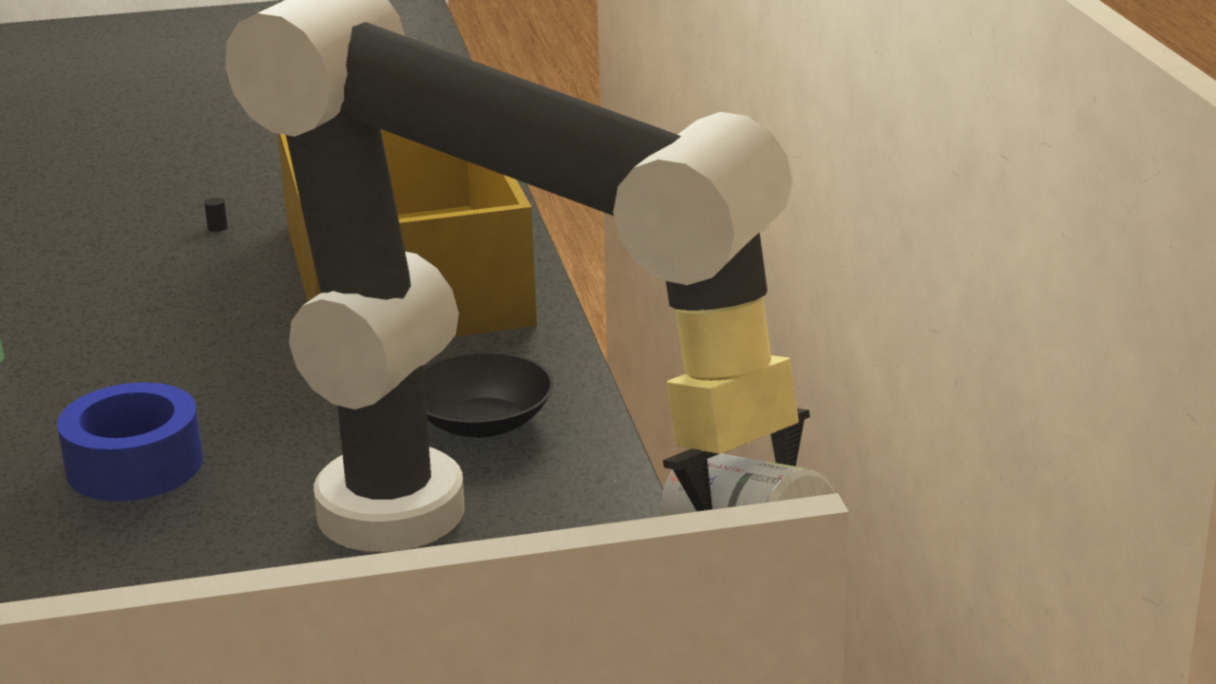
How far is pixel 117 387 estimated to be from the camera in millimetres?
1636

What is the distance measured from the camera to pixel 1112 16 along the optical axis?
1.228 meters

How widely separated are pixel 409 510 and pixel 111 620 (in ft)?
1.524

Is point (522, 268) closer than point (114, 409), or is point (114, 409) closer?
point (114, 409)

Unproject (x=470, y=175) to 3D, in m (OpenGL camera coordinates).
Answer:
(-0.142, 0.173, -2.038)

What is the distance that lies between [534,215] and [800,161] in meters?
0.305

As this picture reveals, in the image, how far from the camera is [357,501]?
4.889ft

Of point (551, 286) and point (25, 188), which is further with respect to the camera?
point (25, 188)

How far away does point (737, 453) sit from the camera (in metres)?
2.314

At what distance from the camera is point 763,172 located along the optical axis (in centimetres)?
129.8

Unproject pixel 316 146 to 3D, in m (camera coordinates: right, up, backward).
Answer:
(-0.203, 0.136, -1.372)

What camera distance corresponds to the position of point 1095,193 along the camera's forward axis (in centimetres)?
124.9

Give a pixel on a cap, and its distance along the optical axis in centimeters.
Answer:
[216,214], 202.8 centimeters

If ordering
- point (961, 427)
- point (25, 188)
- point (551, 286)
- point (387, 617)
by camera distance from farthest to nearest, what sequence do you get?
point (25, 188), point (551, 286), point (961, 427), point (387, 617)

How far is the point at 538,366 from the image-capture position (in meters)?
1.683

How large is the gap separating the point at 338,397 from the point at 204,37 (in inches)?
51.03

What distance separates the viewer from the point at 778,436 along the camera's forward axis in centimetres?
137.8

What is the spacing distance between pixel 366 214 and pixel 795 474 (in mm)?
356
